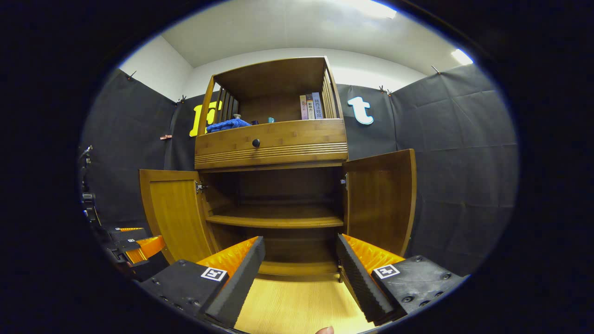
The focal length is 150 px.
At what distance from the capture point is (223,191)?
0.636m

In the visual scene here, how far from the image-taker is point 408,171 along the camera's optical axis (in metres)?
0.163

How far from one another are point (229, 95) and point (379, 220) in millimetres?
952

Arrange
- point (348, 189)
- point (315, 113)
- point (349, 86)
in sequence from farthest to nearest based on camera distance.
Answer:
point (349, 86)
point (315, 113)
point (348, 189)

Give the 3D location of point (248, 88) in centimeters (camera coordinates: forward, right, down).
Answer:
(71.1, -28.8, -54.0)

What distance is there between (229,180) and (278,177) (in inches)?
10.71

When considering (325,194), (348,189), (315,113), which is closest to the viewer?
(348,189)

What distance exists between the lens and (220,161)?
1.490 feet

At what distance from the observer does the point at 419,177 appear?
2.557ft

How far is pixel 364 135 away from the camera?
988 mm

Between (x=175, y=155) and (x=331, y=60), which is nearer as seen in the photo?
(x=175, y=155)

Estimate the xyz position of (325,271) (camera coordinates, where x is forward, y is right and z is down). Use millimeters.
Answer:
(484, 114, 480)

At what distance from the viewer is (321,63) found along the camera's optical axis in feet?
1.711

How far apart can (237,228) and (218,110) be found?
743 millimetres

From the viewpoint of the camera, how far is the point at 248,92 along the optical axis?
75.2 cm

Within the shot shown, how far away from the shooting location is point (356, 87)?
103.0 centimetres

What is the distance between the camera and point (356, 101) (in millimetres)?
998

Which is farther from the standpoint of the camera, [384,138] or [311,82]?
[384,138]

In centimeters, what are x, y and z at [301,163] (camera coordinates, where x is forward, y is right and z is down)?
(45.0, 1.2, -2.4)

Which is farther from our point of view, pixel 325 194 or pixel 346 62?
pixel 346 62

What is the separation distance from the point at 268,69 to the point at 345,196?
71.8 cm

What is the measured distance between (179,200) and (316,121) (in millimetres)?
517

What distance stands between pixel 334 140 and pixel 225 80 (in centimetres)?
66.5
